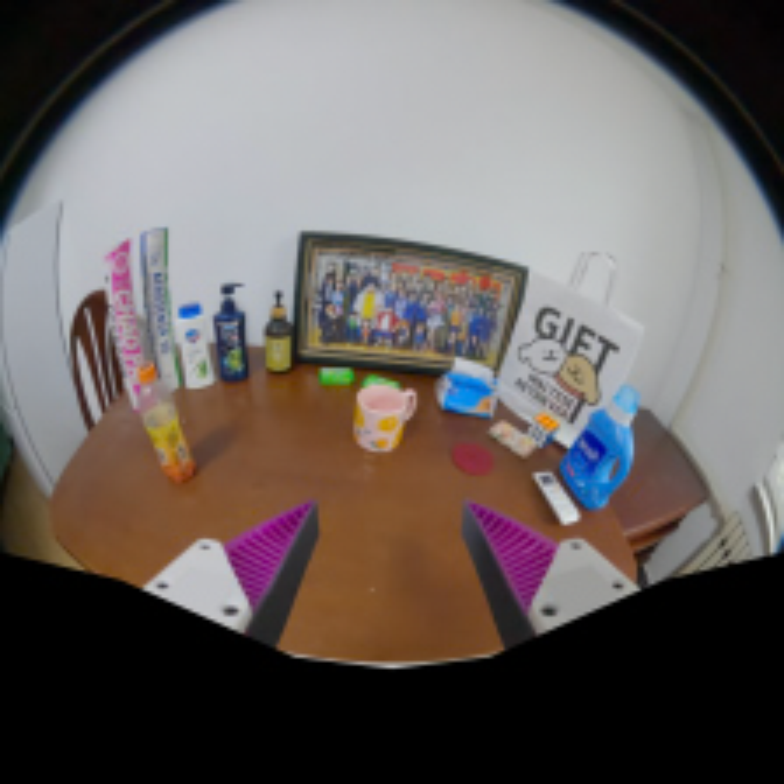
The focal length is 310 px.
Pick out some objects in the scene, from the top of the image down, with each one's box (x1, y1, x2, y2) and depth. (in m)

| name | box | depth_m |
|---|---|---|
| framed group photo | [294, 231, 528, 374] | 0.767 |
| white gift bag | [500, 252, 644, 444] | 0.611 |
| dark blue pump bottle | [214, 284, 248, 382] | 0.611 |
| white shampoo bottle | [175, 304, 217, 388] | 0.564 |
| orange drink bottle | [136, 364, 196, 483] | 0.349 |
| green box | [318, 368, 354, 385] | 0.741 |
| blue tissue pack | [438, 371, 497, 416] | 0.699 |
| blue detergent bottle | [560, 385, 640, 511] | 0.477 |
| pink mug | [354, 385, 416, 452] | 0.527 |
| red round coaster | [452, 444, 494, 476] | 0.595 |
| white remote control | [532, 472, 581, 525] | 0.489 |

